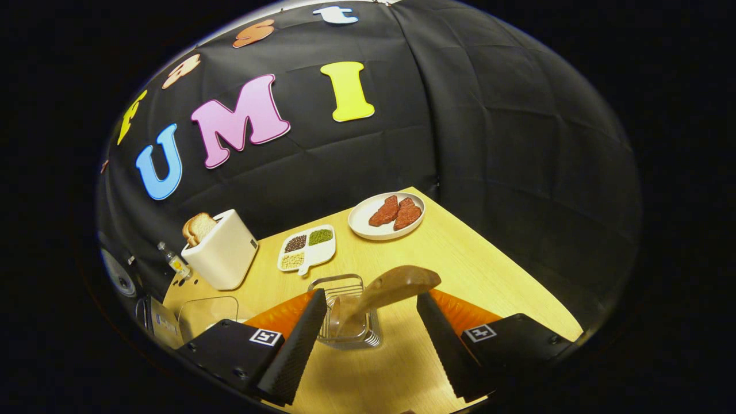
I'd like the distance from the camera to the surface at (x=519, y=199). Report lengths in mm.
570

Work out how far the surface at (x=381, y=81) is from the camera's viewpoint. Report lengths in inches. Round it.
22

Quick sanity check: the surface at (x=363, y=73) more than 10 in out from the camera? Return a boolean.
True

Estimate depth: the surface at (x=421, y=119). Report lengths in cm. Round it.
69

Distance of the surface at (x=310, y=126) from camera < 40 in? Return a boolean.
True

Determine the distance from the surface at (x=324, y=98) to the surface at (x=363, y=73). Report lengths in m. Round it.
0.21

